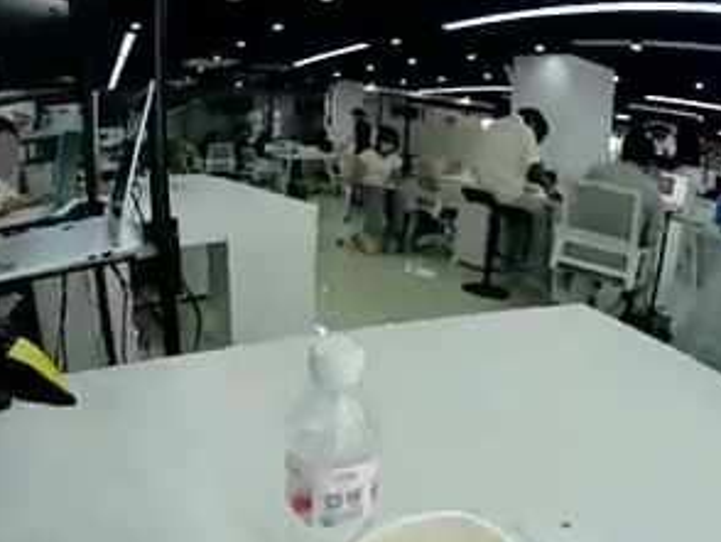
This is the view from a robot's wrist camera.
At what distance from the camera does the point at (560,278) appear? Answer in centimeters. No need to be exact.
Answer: 338 cm
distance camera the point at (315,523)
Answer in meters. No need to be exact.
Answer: 0.30 m
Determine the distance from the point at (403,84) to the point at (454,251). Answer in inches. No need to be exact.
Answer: 105 in
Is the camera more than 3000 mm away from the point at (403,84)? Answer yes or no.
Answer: yes
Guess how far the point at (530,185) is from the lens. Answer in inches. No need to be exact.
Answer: 159 in
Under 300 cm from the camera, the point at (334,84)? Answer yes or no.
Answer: no
